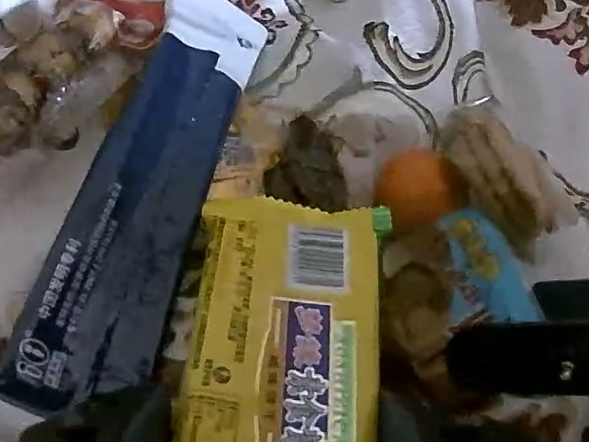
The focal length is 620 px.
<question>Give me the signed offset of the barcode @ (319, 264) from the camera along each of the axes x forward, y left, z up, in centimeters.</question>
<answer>(16.9, -1.3, -0.6)</answer>
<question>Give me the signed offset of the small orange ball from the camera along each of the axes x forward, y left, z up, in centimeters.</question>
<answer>(20.7, -5.1, 2.0)</answer>
